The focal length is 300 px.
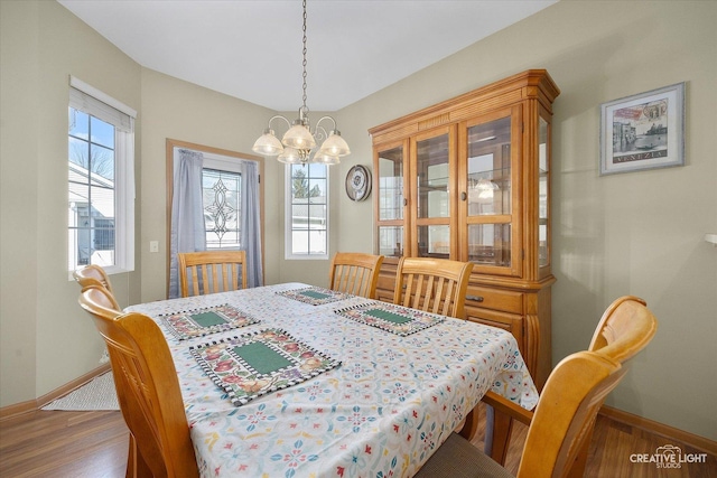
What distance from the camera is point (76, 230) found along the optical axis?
2.26 m

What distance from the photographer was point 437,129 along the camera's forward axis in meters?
2.18

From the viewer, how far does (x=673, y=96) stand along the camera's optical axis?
61.9 inches

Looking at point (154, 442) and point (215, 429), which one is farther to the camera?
point (154, 442)

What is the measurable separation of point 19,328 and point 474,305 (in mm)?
2858

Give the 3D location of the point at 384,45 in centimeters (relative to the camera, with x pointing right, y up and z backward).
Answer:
(21, 155, -239)

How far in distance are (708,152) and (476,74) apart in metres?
1.49

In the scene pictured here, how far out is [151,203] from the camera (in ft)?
9.24

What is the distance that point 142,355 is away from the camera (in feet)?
1.65

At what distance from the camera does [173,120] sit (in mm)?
2922

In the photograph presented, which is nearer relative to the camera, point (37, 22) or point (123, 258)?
point (37, 22)

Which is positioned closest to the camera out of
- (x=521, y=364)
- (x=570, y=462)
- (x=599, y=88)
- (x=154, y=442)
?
(x=570, y=462)

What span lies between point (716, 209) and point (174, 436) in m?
2.36

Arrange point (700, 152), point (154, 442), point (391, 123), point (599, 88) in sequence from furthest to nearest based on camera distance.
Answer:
point (391, 123)
point (599, 88)
point (700, 152)
point (154, 442)

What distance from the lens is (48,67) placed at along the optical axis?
195cm

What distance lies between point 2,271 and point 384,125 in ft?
8.95

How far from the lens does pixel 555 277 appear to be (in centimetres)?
197

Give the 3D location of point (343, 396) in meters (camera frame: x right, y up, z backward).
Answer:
(-0.03, -0.36, -0.68)

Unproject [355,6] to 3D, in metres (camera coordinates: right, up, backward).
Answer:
(-0.02, 1.54, -1.98)

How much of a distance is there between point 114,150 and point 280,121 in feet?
5.60

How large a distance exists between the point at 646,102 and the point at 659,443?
1829 millimetres

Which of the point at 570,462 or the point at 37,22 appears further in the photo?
the point at 37,22

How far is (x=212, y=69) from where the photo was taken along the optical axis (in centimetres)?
277
